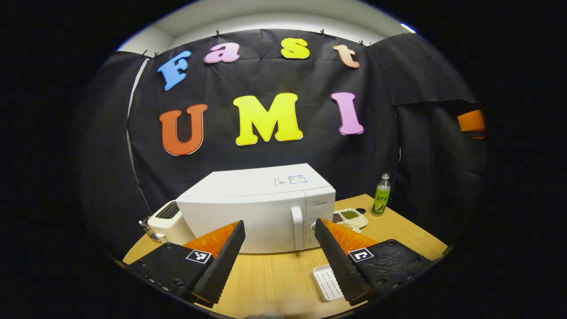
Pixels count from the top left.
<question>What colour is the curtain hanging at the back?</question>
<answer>The curtain at the back is black.</answer>
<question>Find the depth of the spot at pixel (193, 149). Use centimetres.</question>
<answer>61.8 cm.</answer>
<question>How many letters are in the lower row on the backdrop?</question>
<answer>There are three letters in the lower row.</answer>
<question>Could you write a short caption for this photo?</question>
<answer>A gripper reaches toward a white appliance on a wooden table beneath bright cut-out letters.</answer>
